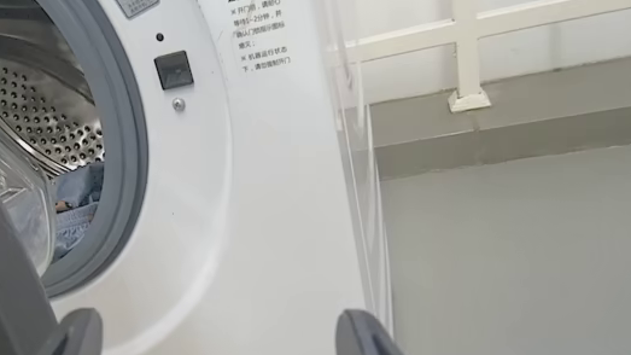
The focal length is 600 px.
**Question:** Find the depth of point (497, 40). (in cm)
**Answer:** 121.5 centimetres

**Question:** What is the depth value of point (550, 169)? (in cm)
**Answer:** 110.0 centimetres

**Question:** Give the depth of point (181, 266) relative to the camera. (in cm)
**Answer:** 42.1 centimetres

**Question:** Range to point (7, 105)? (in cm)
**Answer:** 68.5 centimetres

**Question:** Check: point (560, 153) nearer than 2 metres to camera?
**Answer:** yes

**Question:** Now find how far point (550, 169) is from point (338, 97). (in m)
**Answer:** 0.817 metres

